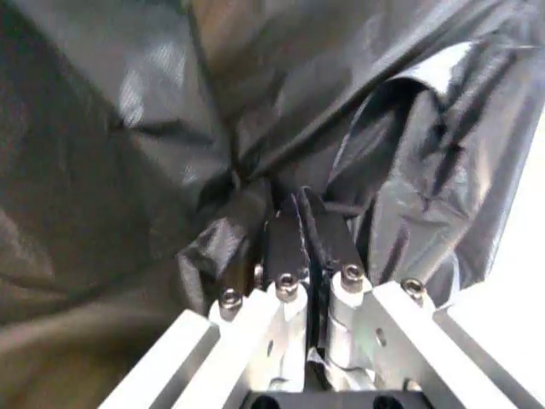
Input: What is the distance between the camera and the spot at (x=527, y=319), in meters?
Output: 0.237 meters
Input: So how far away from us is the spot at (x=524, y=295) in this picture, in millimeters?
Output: 235 millimeters
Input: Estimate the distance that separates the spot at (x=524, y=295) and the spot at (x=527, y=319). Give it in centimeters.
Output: 1.7 centimeters
